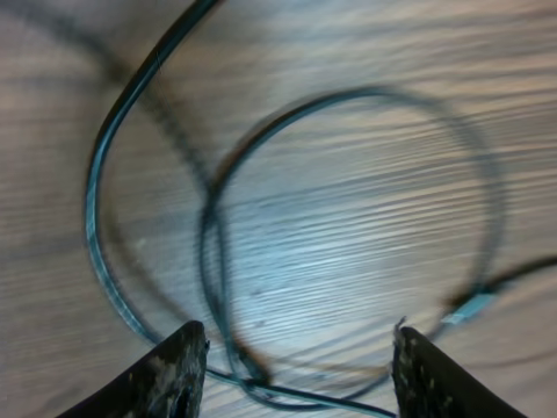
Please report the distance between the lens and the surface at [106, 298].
19.1 cm
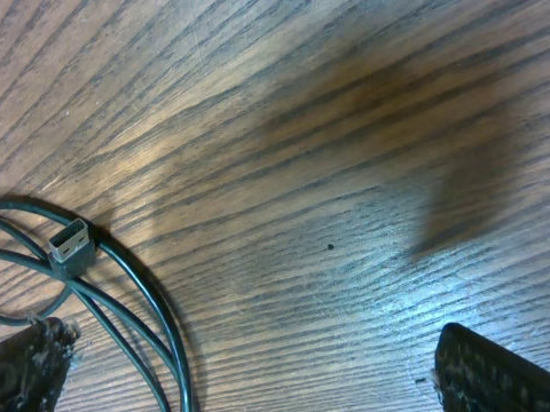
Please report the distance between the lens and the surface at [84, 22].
10.9 cm
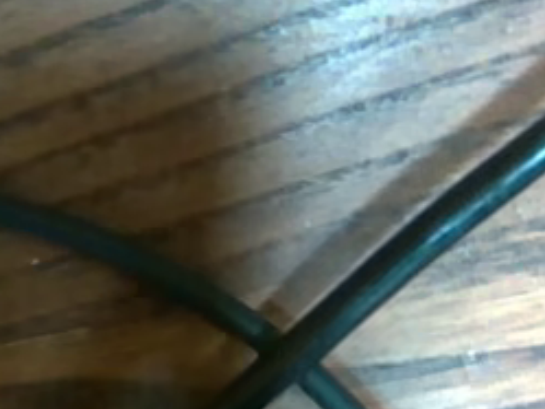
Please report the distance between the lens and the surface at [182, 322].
9.3 cm
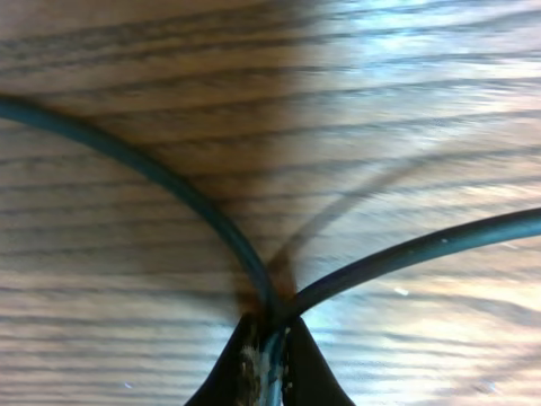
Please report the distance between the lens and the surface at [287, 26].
6.9 cm
